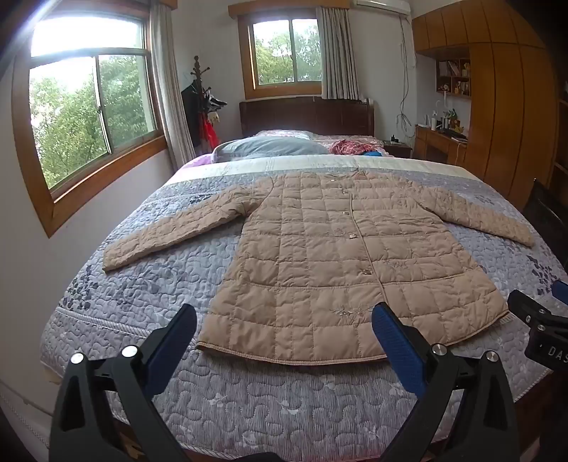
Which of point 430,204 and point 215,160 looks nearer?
point 430,204

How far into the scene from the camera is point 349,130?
250.0 centimetres

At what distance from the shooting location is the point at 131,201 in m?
1.304

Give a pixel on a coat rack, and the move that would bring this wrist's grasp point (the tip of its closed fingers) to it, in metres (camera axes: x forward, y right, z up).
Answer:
[202, 107], offset (1.775, -0.867, 1.484)

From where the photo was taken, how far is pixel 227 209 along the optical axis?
47.5 centimetres

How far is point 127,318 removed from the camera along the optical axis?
282mm

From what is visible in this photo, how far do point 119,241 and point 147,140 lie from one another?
1617mm

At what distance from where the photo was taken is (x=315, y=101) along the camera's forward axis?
2335 millimetres

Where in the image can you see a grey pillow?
[270,146]

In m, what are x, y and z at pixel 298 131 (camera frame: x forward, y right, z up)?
(2.470, 0.189, 1.377)

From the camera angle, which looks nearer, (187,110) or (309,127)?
(187,110)

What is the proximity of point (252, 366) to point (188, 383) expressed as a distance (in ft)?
0.289

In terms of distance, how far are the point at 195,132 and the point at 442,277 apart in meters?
2.471

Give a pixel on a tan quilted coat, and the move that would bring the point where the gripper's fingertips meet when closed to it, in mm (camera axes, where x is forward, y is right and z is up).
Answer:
(341,256), offset (223, 97, 10)

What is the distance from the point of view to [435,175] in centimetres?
66.5

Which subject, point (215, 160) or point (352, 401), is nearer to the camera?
point (352, 401)

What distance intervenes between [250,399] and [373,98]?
3197mm

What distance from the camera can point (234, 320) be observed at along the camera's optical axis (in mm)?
264

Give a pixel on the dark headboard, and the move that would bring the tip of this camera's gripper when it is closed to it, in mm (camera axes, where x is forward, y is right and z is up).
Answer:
(305, 114), offset (2313, 291, 1668)

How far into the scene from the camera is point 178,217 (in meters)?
0.520

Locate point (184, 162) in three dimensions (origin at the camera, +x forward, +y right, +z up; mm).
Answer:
(1845, -957, 761)

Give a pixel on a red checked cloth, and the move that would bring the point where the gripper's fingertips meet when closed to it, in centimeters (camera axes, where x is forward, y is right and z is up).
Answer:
[355,146], offset (155.0, 62.6, 85.8)
